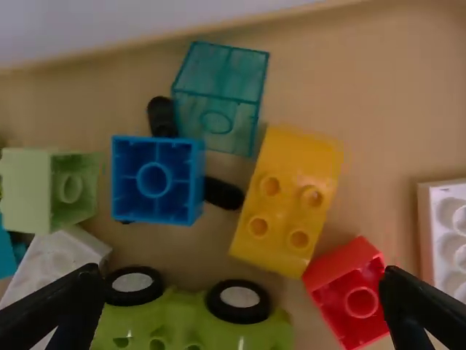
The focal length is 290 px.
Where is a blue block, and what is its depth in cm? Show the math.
Location: (158, 180)
Endpoints: (155, 223), (159, 137)
Size in pixels = √((159 - 155)² + (223 - 137)²) = 86 px
Physical size ≈ 3.2 cm
Depth = focal length × physical size / size in pixels = 290 × 3.2 / 86 = 10.8 cm
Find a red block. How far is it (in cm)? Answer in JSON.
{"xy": [349, 292], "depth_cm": 11.0}
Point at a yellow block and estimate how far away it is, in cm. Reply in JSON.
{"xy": [289, 200], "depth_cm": 11.0}
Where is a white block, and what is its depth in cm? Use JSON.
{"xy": [445, 233], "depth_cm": 11.6}
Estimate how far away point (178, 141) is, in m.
0.103
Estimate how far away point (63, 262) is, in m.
0.131
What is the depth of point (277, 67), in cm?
12.3
